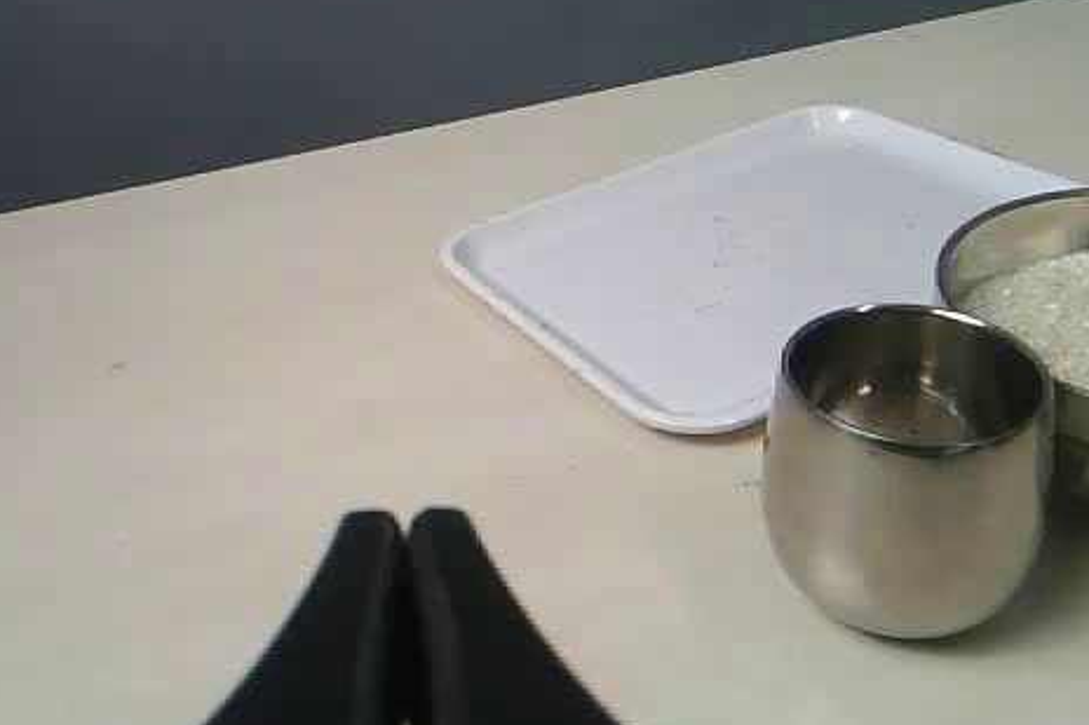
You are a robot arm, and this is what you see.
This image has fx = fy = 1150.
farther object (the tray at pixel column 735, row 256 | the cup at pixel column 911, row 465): The tray.
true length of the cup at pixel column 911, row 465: 10.9 cm.
